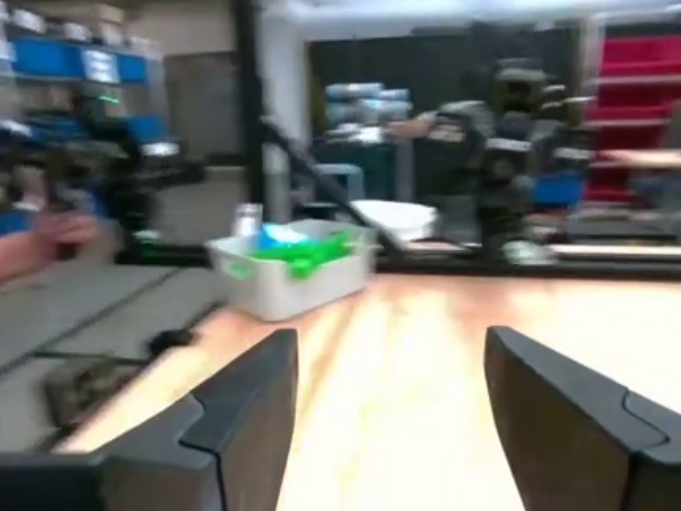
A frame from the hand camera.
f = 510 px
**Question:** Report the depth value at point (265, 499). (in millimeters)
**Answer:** 82 mm.

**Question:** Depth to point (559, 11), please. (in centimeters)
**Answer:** 410.7 cm.

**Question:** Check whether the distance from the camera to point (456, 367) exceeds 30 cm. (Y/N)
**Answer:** Y.

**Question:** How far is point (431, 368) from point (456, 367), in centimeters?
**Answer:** 2.5 cm.

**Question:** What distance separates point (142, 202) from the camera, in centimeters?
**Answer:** 89.3 cm.

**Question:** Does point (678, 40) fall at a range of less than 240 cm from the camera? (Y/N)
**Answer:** N.

